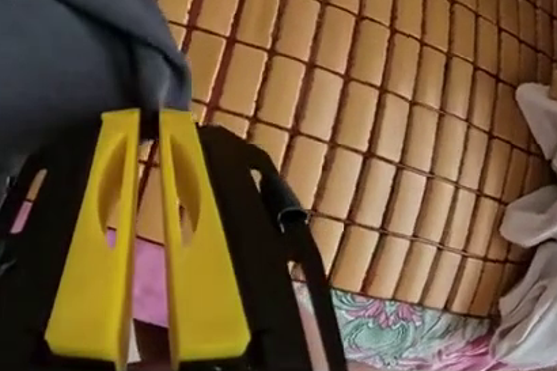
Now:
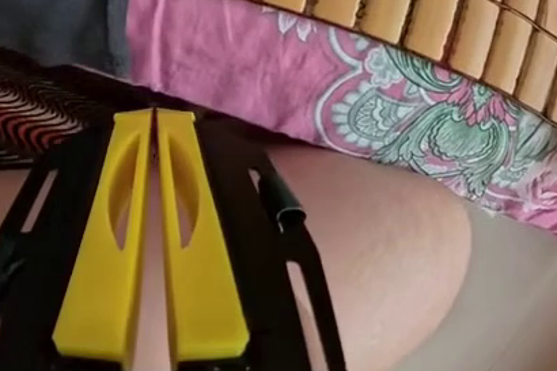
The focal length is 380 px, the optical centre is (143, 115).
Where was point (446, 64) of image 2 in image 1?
[363, 292]
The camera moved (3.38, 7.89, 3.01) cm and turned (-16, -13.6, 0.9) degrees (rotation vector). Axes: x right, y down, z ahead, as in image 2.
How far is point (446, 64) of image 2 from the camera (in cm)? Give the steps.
In image 1: (363, 292)
Lens distortion: too large to triangulate
Depth by eye ≈ 15.6 cm
